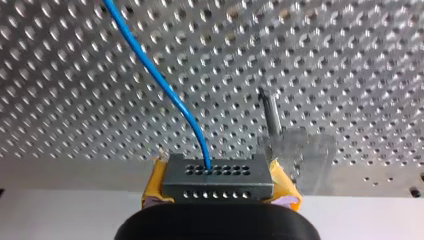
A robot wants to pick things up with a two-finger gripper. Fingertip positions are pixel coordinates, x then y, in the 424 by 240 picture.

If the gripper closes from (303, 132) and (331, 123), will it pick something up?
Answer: No

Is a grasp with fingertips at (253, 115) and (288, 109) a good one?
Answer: Yes

